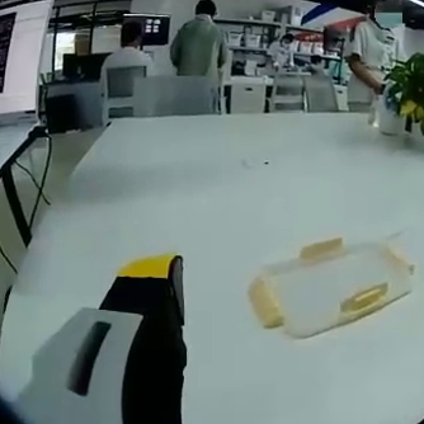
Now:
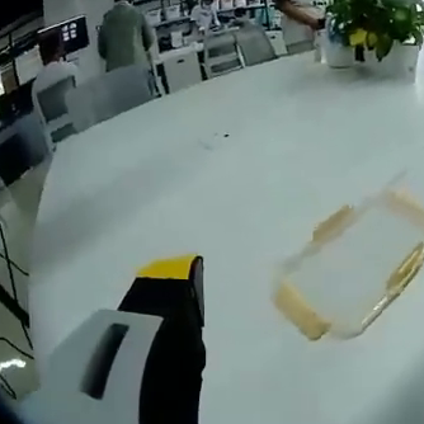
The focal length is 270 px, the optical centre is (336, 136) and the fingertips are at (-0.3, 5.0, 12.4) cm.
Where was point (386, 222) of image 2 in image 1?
[369, 262]
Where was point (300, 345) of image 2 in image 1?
[254, 329]
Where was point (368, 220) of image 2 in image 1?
[354, 259]
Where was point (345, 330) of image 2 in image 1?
[296, 331]
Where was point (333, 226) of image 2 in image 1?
[321, 252]
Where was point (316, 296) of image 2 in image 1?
[285, 298]
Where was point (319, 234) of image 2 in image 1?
[306, 254]
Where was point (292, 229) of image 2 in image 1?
[288, 246]
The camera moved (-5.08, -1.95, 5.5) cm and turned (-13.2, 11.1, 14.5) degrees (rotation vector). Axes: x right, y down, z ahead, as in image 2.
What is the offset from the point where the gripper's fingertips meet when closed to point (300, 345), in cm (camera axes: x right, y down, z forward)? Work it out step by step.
In image 1: (254, 329)
Lens distortion: significant, but it mostly cancels in the depth
With the camera's turn undone = (254, 329) rotated by (13.2, -11.1, -14.5) degrees = (250, 274)
Disparity in y = 274 − 345 = -71 px
Pixels from centre = 274 − 136 = 138 px
Depth = (focal length × move down − pixels from centre × move ahead) / disparity = (270 × (-1.95) − 138 × 5.5) / (-71) = (-526.5 − 759) / (-71) = -1285.5 / (-71) = 18.1 cm
Right of the camera ≈ -3.2 cm
Down from the camera ≈ 18.3 cm
From the fingertips = (right, down, depth) − fingertips = (-3.2, 18.3, 18.1) − (-0.3, 5.0, 12.4) = (-2.9, 13.3, 5.7) cm
Would closing now pinch that exact spot? no
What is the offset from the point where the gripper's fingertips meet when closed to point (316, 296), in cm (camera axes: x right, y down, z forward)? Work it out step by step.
In image 1: (285, 298)
Lens distortion: too large to triangulate
Depth ≈ 22.7 cm
Right of the camera ≈ -2.0 cm
Down from the camera ≈ 15.4 cm
From the fingertips = (right, down, depth) − fingertips = (-2.0, 15.4, 22.7) − (-0.3, 5.0, 12.4) = (-1.7, 10.4, 10.3) cm
Would closing now pinch that exact spot? no
